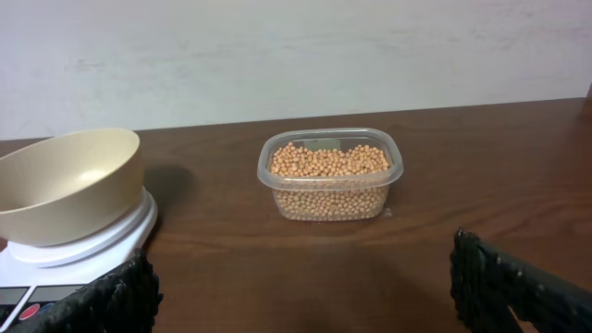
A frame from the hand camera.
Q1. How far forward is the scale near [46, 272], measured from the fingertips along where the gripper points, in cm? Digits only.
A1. 14.9

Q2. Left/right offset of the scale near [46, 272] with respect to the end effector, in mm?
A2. left by 244

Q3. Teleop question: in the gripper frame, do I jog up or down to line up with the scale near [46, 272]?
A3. down

